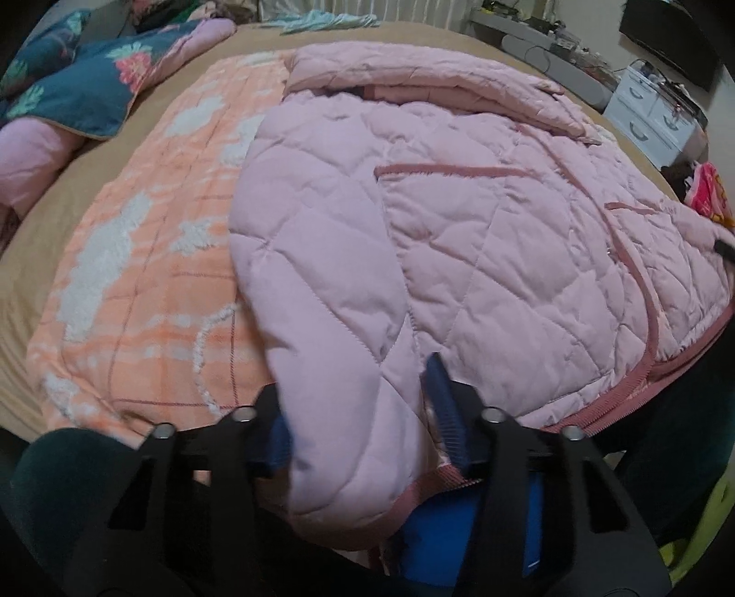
1. Point (389, 509) — depth? Tell me briefly.
Estimated at 8.8cm.
2. From point (302, 389), how far is point (565, 224)? Tell me briefly.
Looks like 19.7cm.
3. Estimate the distance between the camera and point (379, 298). Tell me briefly.
It's 12.1cm away.
4. Distance from point (502, 131) to point (379, 298)? Tell me briefly.
~26.4cm
